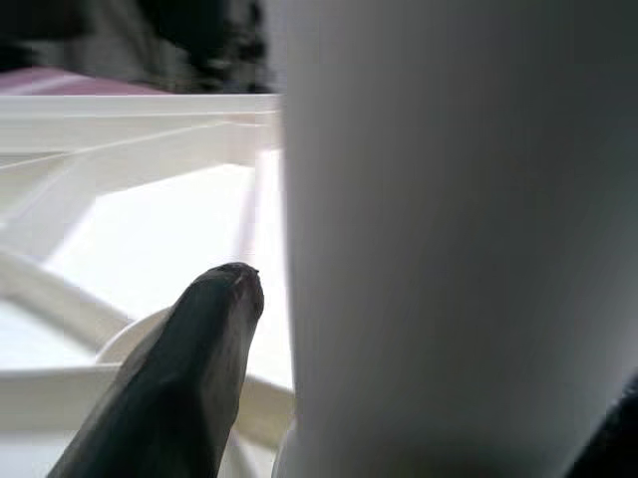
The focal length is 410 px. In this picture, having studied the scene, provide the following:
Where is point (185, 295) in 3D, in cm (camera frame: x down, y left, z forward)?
(1.3, 2.6, 7.9)

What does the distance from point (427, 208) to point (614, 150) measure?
0.022m

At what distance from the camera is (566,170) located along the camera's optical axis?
48 millimetres

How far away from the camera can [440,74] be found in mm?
47

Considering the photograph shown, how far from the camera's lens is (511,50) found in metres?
0.042

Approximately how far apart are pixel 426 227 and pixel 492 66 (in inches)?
0.83

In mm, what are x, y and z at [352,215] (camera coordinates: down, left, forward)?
(-2, -5, 60)

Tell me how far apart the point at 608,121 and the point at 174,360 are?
0.214ft

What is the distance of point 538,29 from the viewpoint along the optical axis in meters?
0.041

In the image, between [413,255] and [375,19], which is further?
[413,255]

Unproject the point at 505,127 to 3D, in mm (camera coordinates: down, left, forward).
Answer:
(-12, -21, 46)

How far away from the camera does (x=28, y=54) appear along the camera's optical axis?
0.853 meters

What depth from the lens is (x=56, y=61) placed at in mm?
879

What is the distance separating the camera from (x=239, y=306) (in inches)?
3.11

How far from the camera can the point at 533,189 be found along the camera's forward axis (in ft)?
0.161

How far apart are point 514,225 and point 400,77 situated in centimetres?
2.4

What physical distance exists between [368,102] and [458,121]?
0.011m

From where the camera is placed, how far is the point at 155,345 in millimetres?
65
